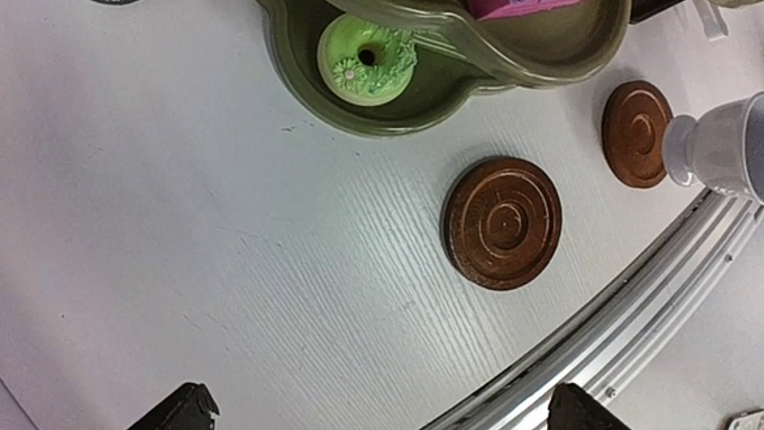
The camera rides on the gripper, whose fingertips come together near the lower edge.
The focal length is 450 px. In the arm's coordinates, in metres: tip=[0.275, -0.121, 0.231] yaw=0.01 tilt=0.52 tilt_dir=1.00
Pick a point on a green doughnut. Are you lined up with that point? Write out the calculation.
Green doughnut: pixel (367, 60)
Where the gripper would land: (288, 252)
Gap right in the picture ≈ 0.053 m
Gap up in the picture ≈ 0.135 m
Picture right, in the arm's axes = (cos(yaw), sin(yaw)) = (cos(0.01), sin(0.01)) = (1.000, 0.010)
Picture up, in the arm's axes = (-sin(yaw), cos(yaw)) = (-0.010, 1.000)
Move = gap right · picture right + gap up · picture up = 0.053 · (1.000, 0.010) + 0.135 · (-0.010, 1.000) = (0.052, 0.136) m
Target = tip + move = (0.275, -0.121) + (0.052, 0.136) = (0.327, 0.015) m
Distance to move = √(0.052² + 0.136²) = 0.146 m
Lined up (within 0.02 m)? 0.146 ≥ 0.02, so no
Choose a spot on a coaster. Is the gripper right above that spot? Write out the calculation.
Coaster: pixel (502, 222)
Where the gripper would land: (288, 252)
Gap right in the picture ≈ 0.169 m
Gap up in the picture ≈ 0.016 m
Picture right, in the arm's axes = (cos(yaw), sin(yaw)) = (cos(0.01), sin(0.01)) = (1.000, 0.010)
Picture up, in the arm's axes = (-sin(yaw), cos(yaw)) = (-0.010, 1.000)
Move = gap right · picture right + gap up · picture up = 0.169 · (1.000, 0.010) + 0.016 · (-0.010, 1.000) = (0.169, 0.018) m
Target = tip + move = (0.275, -0.121) + (0.169, 0.018) = (0.444, -0.103) m
Distance to move = √(0.169² + 0.018²) = 0.170 m
Lined up (within 0.02 m)? 0.170 ≥ 0.02, so no
